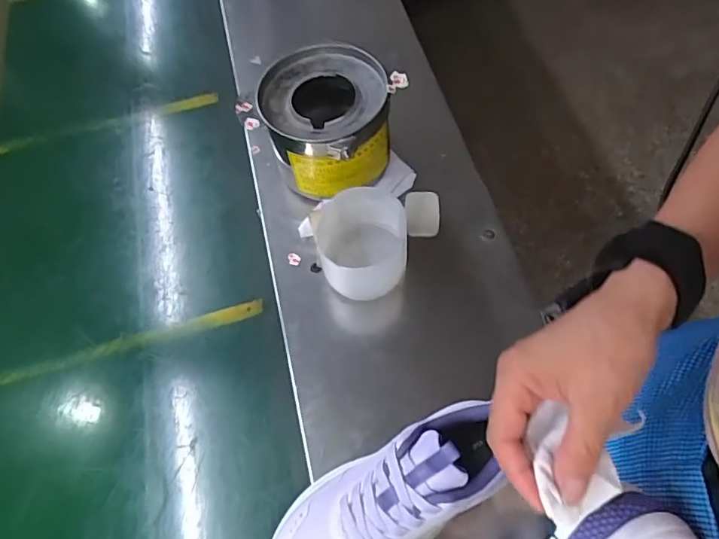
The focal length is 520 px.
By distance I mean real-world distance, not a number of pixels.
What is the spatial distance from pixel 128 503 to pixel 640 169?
145.5cm

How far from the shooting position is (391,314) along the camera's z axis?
0.559 m

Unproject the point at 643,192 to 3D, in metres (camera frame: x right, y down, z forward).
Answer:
(0.785, -0.213, 1.434)

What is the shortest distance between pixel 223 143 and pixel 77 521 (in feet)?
1.529

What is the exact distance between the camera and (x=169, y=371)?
1.863 feet

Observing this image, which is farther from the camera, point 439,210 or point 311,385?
point 439,210

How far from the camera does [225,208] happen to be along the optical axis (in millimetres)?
655

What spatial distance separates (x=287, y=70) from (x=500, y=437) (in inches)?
18.34

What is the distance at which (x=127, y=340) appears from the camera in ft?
1.932

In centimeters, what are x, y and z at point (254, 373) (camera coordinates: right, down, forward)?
(-11.5, 11.3, 56.4)

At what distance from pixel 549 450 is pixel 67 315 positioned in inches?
22.29

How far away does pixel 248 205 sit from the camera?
0.638 meters

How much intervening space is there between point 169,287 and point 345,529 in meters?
0.357

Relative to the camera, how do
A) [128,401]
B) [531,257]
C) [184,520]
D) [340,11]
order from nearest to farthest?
[184,520]
[128,401]
[340,11]
[531,257]

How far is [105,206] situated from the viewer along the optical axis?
0.672m

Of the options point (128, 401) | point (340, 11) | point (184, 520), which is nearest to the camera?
point (184, 520)

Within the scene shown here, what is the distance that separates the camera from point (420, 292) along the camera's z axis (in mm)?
560

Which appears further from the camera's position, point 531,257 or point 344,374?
point 531,257

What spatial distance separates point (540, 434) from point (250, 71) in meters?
0.620

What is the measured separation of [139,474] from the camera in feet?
1.695

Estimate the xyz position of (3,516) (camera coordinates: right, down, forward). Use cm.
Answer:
(-34.8, 24.2, 50.7)

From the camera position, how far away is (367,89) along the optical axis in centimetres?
56.6

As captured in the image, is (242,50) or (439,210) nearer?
(439,210)
